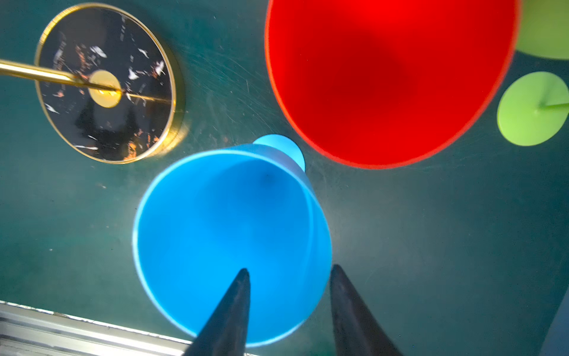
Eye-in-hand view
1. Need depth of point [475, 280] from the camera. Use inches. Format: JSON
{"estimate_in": 10}
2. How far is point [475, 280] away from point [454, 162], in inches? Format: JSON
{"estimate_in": 6}
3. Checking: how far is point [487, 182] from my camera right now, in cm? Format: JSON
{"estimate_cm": 24}
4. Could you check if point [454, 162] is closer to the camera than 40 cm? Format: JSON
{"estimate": true}
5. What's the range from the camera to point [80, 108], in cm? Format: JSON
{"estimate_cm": 22}
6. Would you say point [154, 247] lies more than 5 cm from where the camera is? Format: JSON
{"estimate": true}
